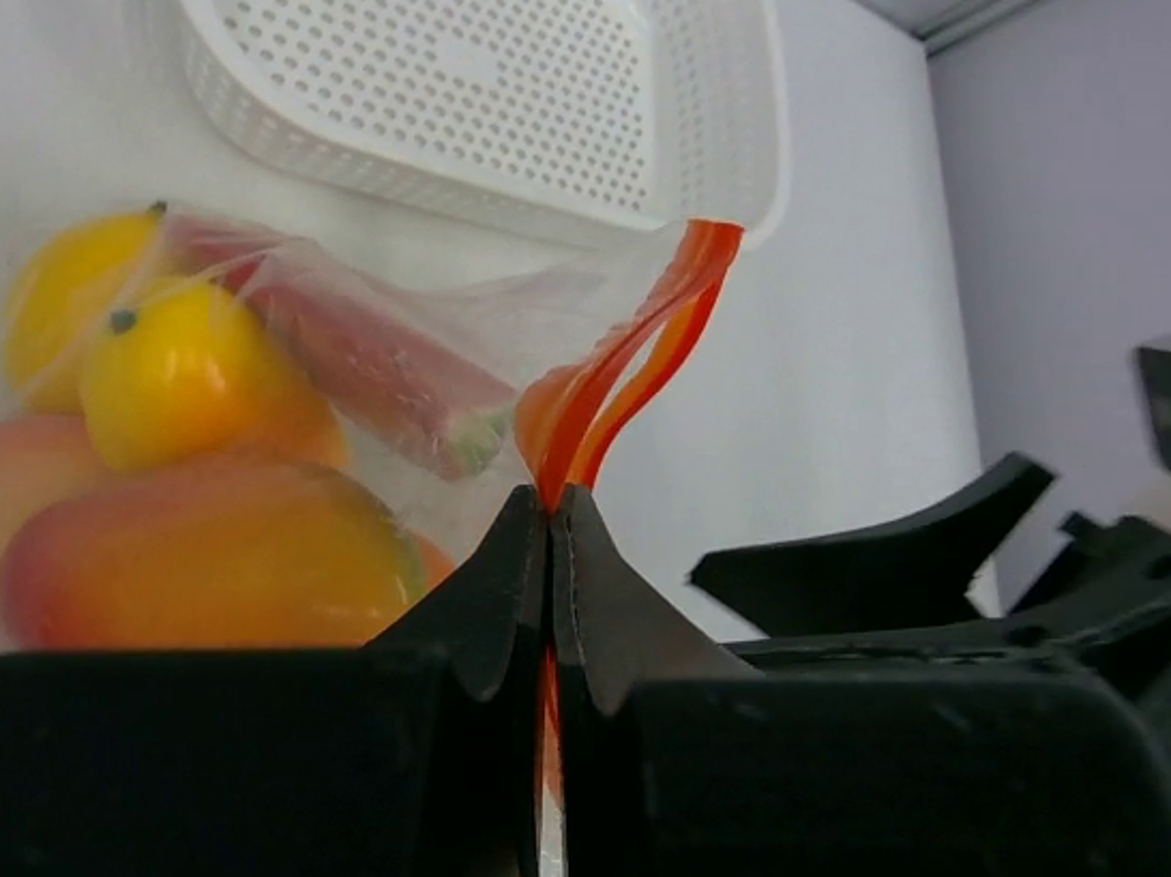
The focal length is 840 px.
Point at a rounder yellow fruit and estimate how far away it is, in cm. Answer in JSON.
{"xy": [65, 292], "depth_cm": 29.4}
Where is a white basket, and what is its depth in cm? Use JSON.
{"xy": [545, 61], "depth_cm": 51.1}
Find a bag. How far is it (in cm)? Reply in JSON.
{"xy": [249, 442], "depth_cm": 26.0}
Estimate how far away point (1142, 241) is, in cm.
69.4
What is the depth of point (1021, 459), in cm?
27.6
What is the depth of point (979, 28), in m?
0.812
